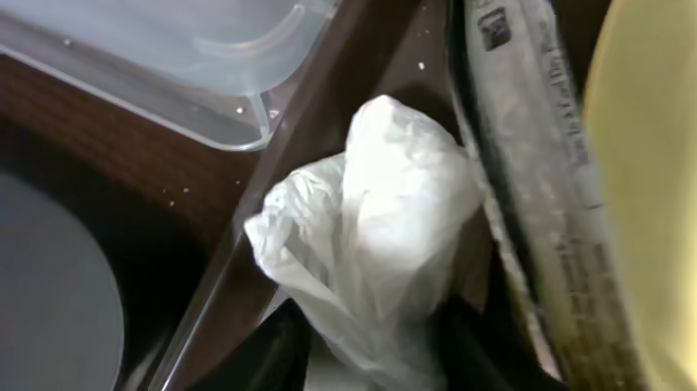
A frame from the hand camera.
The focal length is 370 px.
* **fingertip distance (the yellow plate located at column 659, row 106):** 3.5 inches
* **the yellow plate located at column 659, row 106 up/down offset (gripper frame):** up 2.0 inches
